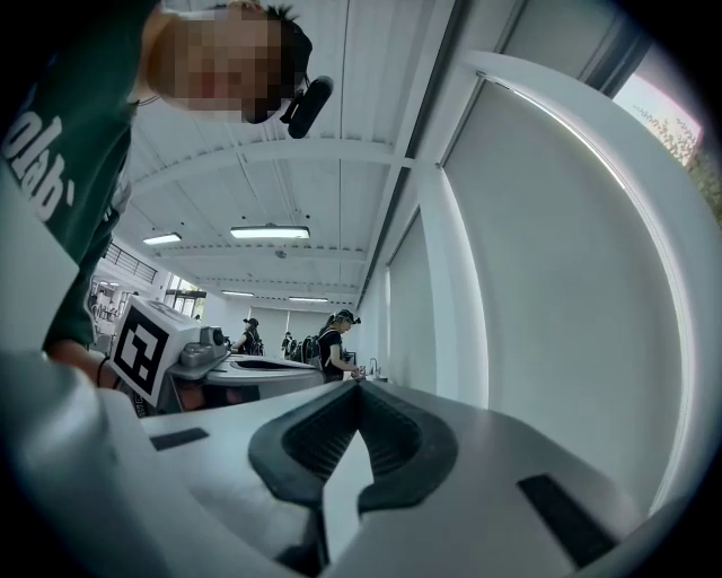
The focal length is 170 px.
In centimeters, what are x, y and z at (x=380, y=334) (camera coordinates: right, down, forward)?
(23.4, 54.1, 235.2)

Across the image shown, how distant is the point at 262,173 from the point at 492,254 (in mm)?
2175

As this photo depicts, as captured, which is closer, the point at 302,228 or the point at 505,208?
the point at 505,208

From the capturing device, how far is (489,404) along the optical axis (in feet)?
2.04

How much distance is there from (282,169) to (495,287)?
2.08 m

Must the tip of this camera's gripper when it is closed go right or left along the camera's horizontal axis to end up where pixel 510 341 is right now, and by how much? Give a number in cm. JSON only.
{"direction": "right", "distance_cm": 61.5}

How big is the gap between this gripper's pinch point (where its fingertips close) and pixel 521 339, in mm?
755

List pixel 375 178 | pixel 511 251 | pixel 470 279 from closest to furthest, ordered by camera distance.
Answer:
pixel 511 251 < pixel 470 279 < pixel 375 178

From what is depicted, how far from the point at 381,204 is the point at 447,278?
1.30 m

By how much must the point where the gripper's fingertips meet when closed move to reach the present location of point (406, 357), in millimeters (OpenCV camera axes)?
(446, 578, 1579)

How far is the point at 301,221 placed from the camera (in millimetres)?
2231

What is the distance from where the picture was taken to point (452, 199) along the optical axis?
3.299 ft

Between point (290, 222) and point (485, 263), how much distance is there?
238.9 centimetres

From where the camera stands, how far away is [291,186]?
167.1 cm

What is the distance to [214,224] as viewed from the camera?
2.08 meters

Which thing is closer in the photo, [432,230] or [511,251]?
[511,251]

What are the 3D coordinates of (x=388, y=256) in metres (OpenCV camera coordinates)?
(0.360, -0.567, 2.449)

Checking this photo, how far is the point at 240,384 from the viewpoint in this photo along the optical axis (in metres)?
0.10

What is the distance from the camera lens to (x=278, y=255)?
245.3cm

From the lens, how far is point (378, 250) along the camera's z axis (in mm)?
2706

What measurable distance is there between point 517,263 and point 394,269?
6.032 feet

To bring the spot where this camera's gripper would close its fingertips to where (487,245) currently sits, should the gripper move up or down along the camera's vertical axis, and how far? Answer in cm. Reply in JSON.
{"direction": "up", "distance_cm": 30.4}

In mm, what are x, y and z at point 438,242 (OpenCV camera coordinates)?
(445, -322, 958)

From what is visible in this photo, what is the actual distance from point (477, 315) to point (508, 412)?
1.536 feet

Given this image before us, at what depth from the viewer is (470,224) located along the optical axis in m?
0.85

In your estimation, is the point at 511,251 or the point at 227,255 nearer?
the point at 511,251

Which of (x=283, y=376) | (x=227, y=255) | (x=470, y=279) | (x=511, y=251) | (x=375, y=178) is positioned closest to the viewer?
(x=283, y=376)
